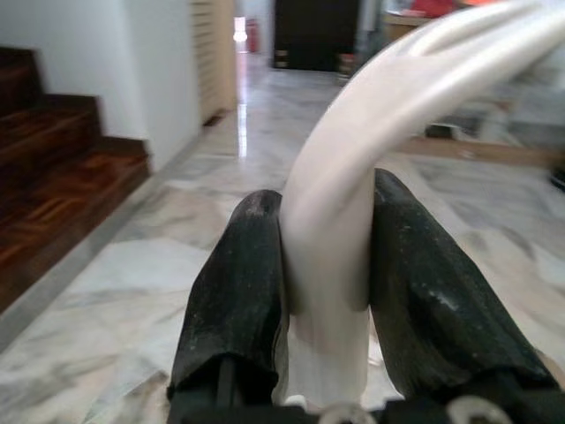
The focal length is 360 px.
Who's closer to the camera, point [94, 380] or point [351, 365]? point [351, 365]
Who's closer to the camera, point [350, 356] or point [1, 384]? point [350, 356]
Who's closer to the camera, point [16, 389] or point [307, 277]? point [307, 277]
What's the depth of point [111, 403] in this frame? Roughly is fine. Write numbers in words. eighty-three centimetres
What is the distance between point [16, 389] and point [351, 365], measured point to point? Roughly is fine. Write numbers in words. one hundred seven centimetres
I'd like to know the distance between point [94, 380] and point [111, 403]. Roughly is fine. Write numbers in words. eight centimetres
